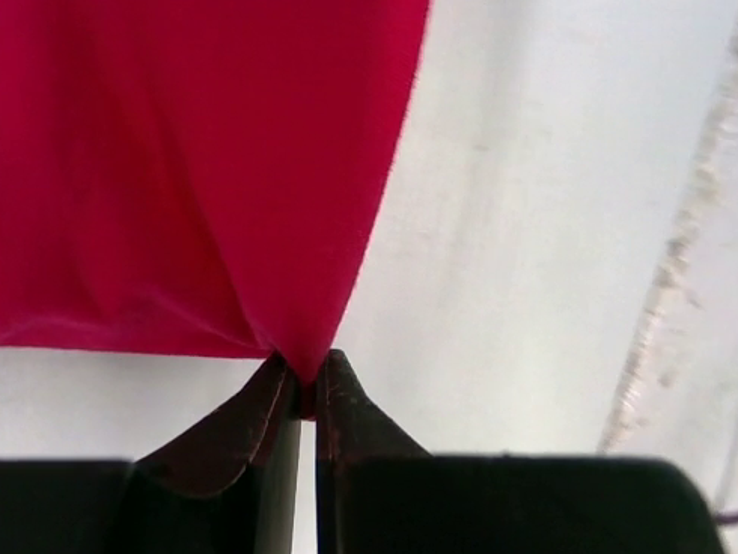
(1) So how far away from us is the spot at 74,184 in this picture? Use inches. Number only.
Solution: 5.4
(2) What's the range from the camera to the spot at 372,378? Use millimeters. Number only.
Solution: 219
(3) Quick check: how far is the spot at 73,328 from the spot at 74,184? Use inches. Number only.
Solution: 1.7
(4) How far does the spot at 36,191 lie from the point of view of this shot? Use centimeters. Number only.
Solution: 13.6
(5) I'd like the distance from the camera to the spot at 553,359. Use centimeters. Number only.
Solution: 25.5
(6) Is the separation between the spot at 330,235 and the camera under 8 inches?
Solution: yes
